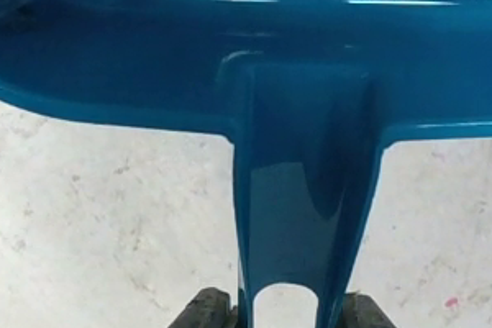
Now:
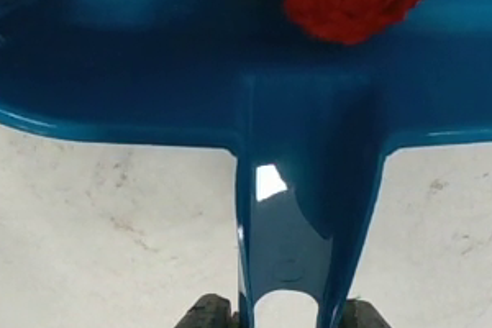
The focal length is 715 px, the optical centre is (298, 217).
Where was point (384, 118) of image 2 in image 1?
moved
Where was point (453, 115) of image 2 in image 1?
moved
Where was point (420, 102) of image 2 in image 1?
moved
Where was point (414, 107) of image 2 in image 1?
moved
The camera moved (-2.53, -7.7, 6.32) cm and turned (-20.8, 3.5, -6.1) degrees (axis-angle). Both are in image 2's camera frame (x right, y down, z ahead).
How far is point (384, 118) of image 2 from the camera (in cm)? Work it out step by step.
In image 1: it moved, so can't triangulate
Depth by eye ≈ 9.9 cm
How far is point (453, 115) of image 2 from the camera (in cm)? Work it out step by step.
In image 1: it moved, so can't triangulate
Depth by eye ≈ 9.9 cm
